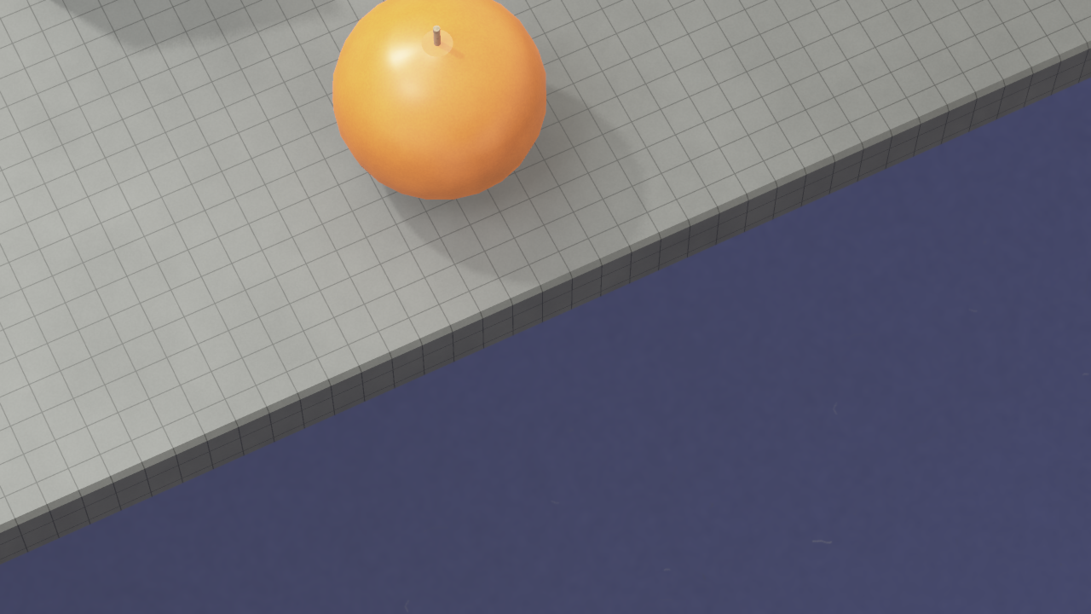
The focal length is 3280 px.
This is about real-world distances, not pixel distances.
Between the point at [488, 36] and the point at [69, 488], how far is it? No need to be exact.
0.2 meters

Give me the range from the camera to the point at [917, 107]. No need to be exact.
1.2 meters

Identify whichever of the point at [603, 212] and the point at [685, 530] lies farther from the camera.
the point at [685, 530]

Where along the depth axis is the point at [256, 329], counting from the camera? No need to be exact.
1.2 meters

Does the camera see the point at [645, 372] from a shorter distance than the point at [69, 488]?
no

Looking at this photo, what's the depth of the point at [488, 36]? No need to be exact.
1.2 meters

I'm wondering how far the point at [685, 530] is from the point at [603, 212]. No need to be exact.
0.8 meters

